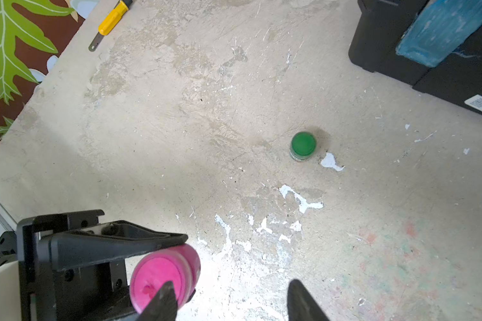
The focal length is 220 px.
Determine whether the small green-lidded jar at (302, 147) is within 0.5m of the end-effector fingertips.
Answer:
yes
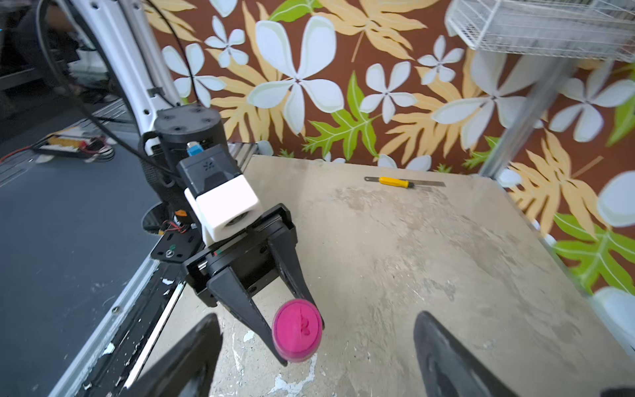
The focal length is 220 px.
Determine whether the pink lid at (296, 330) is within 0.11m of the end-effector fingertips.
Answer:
yes
